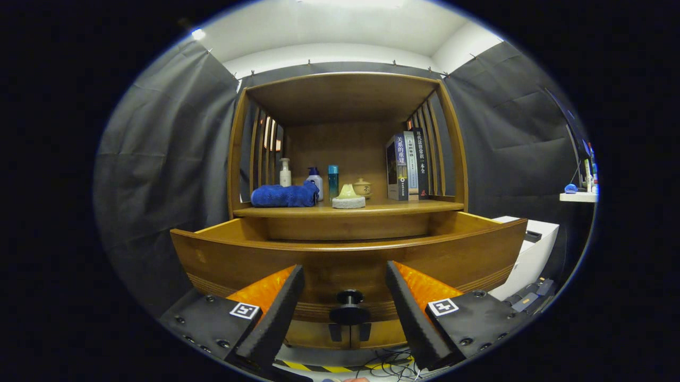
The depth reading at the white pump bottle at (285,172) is 66 cm.
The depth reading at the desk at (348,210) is 36 cm.
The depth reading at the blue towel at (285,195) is 43 cm.
